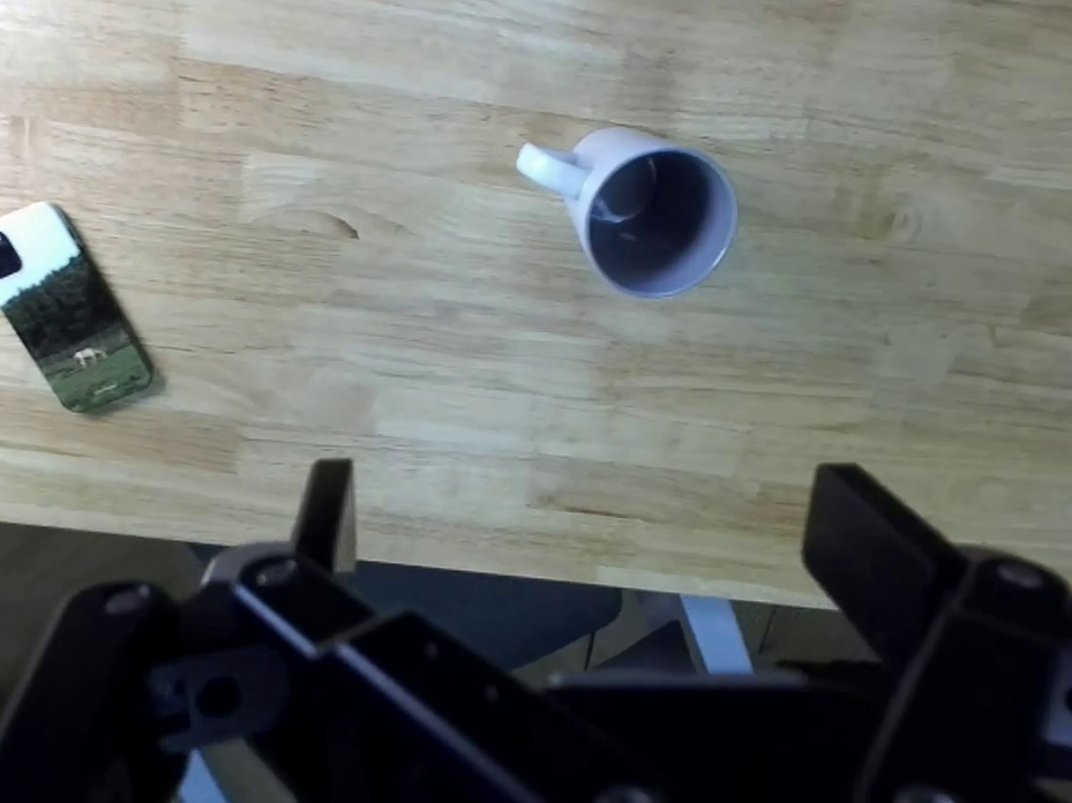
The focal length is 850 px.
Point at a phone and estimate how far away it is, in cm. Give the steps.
Position in the image: (60, 308)
Edges: (4, 216), (121, 403)
Size in pixels = sqrt((121 - 4)^2 + (403 - 216)^2) = 221 px
True size ≈ 15.3 cm
Distance from the camera = focal length * true size / size in pixels = 850 * 15.3 / 221 = 58.8 cm
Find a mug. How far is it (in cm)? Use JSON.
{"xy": [596, 157], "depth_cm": 49.6}
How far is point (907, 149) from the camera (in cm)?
57.6
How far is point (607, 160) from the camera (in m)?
0.468
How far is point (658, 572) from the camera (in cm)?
72.8
